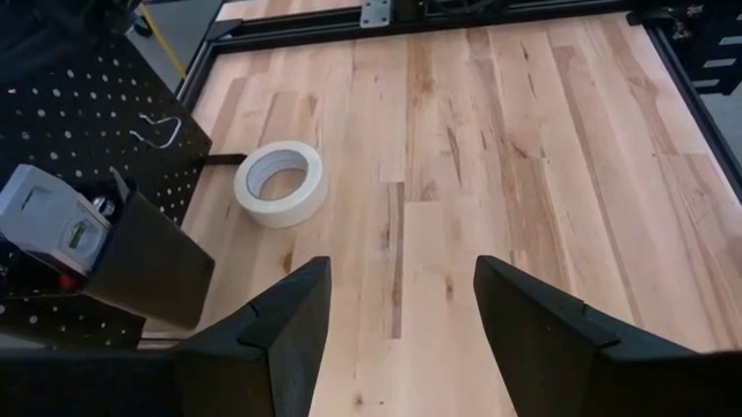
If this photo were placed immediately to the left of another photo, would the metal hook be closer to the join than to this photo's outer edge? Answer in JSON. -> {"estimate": "no"}
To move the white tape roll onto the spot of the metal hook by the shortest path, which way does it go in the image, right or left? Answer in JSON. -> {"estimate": "left"}
